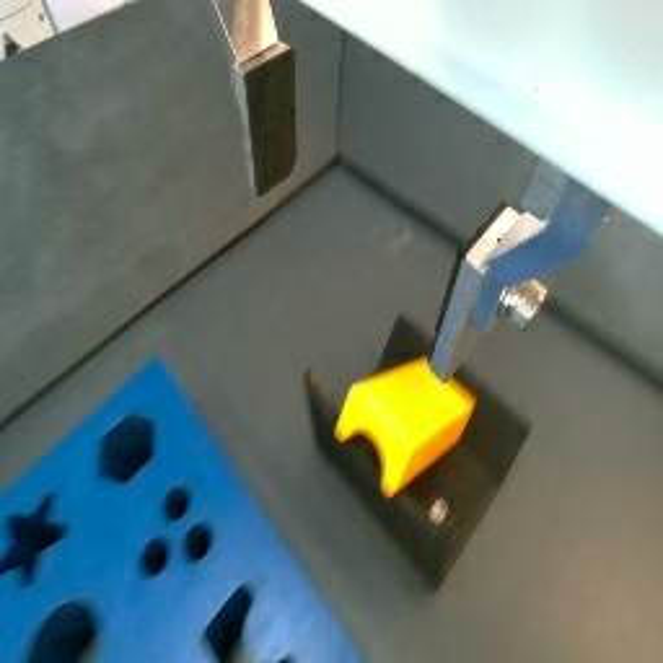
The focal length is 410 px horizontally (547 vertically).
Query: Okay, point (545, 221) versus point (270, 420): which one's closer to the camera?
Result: point (545, 221)
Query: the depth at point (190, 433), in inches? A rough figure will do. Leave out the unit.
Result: 11
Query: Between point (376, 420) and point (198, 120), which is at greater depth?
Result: point (198, 120)
